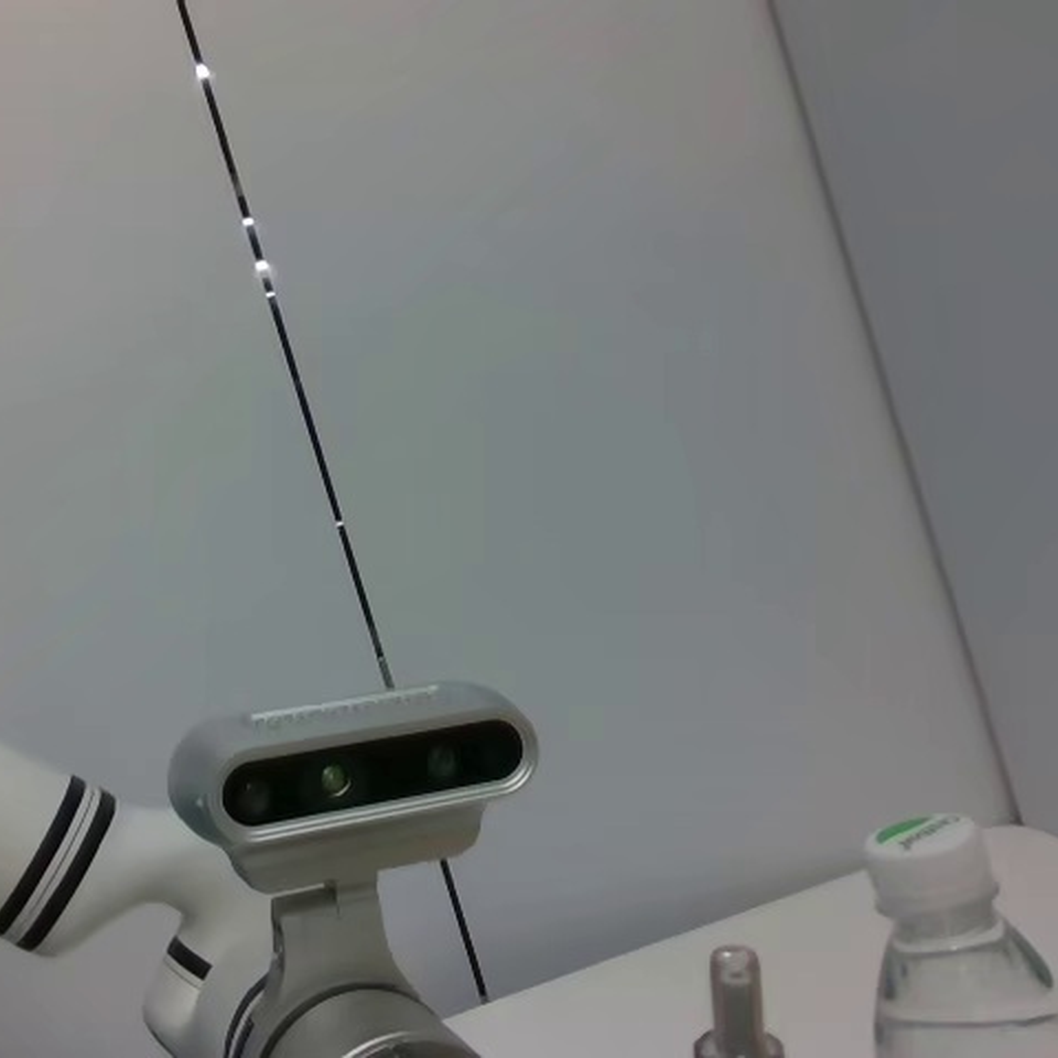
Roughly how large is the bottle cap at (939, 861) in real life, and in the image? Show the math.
True size ≈ 3.0 cm
Opposite edges: (872, 878), (985, 850)
Size in the image = √((985 − 872)² + (878 − 850)²) = 116 px
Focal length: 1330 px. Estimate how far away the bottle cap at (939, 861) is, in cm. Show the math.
Distance from the camera = focal length × true size / size in the image = 1330 × 3.0 / 116 = 34.4 cm
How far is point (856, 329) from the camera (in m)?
0.838
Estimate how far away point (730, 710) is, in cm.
84.5
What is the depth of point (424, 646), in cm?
83.6
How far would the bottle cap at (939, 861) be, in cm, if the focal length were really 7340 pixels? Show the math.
Distance from the camera = focal length × true size / size in the image = 7340 × 3.0 / 116 = 189.8 cm
